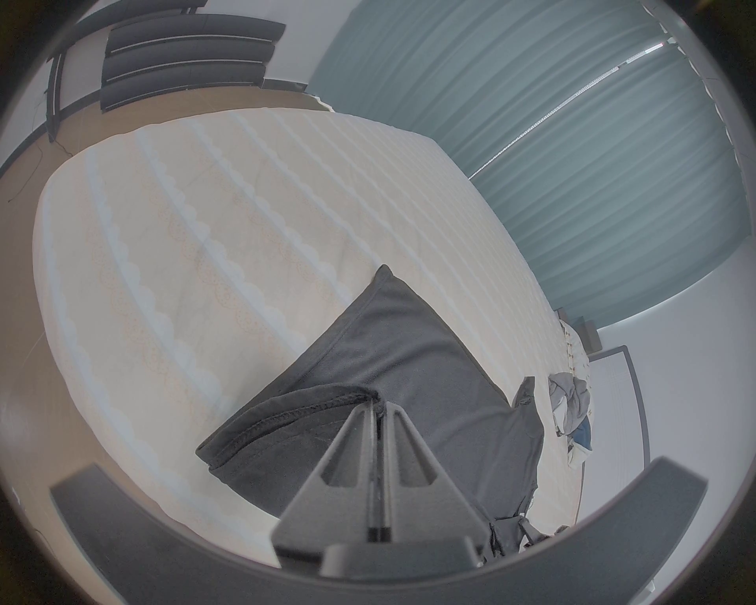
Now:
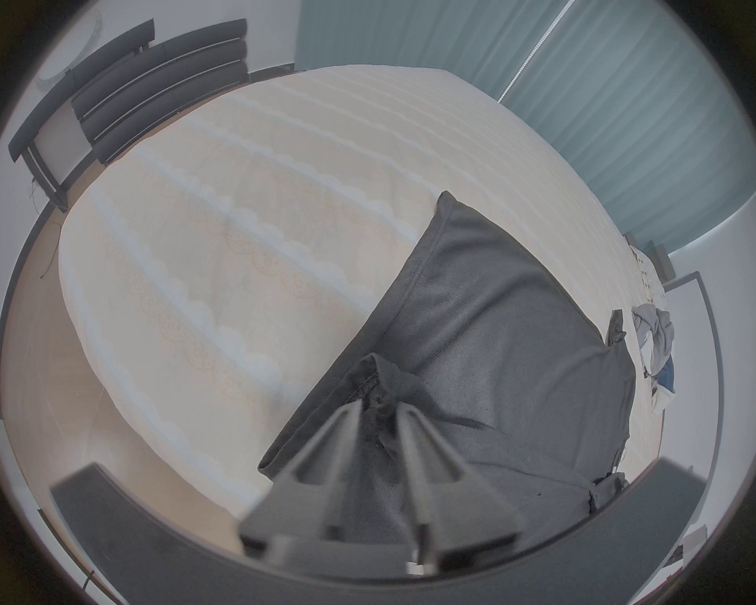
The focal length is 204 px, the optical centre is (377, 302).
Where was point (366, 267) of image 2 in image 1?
[304, 318]
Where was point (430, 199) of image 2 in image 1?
[371, 269]
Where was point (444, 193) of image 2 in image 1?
[383, 266]
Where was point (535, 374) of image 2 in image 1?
[432, 424]
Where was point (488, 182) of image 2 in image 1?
[427, 259]
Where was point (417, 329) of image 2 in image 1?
[334, 374]
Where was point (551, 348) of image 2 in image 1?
[451, 404]
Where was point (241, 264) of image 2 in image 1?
[205, 291]
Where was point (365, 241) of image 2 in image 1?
[308, 296]
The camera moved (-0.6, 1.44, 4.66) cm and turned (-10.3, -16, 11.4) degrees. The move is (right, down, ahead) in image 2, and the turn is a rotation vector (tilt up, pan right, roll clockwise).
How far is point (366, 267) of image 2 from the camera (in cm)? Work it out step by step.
Match in image 1: (304, 318)
Lens distortion: small
With the camera's turn undone = (304, 318) rotated by (10.3, 16, -11.4) degrees = (364, 289)
Disparity in y = 289 − 267 = 22 px
Pixels from centre = 289 − 302 = -13 px
Depth = (focal length × move down − pixels from centre × move ahead) / disparity = (204 × 1.44 − (-13) × 4.66) / 22 = (293.76 − (-60.58)) / 22 = 354.34 / 22 = 16.1 cm
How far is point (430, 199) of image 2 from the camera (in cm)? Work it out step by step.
Match in image 1: (371, 269)
Lens distortion: too large to triangulate
Estimated depth ≈ 20.0 cm
